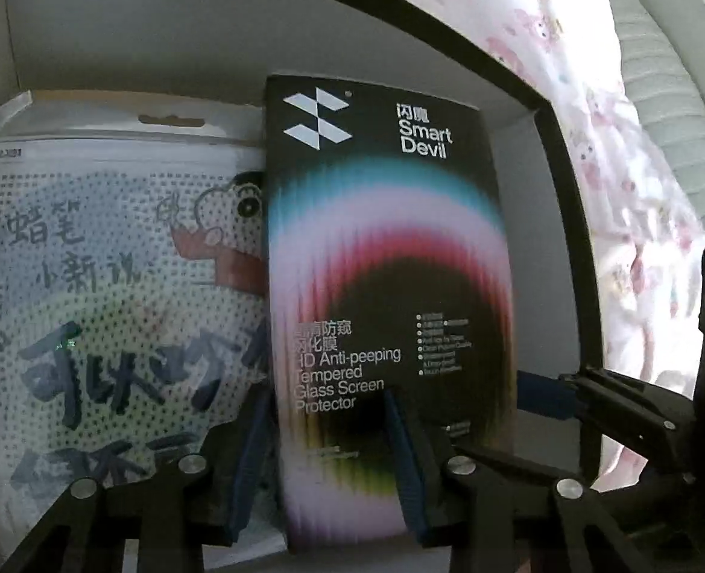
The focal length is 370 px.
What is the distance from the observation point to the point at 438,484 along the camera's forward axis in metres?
0.08

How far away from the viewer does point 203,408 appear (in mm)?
131

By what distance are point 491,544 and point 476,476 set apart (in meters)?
0.02

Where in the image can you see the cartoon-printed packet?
[108, 294]

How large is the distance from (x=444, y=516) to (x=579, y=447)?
0.19 metres

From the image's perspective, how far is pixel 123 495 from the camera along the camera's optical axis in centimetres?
6.9

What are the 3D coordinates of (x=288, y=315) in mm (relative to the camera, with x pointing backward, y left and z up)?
(-136, 24, -11)

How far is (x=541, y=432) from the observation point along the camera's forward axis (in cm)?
21.9

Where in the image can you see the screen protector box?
(389, 281)

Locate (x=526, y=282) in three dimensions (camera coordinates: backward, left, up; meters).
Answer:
(-0.237, -0.120, 0.004)

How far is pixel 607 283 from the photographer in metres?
0.37

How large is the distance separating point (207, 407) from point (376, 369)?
0.07 meters

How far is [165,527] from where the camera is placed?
0.06m

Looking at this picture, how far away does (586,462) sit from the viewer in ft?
0.62

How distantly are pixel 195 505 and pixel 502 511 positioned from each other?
0.225ft

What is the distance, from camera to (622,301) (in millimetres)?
375
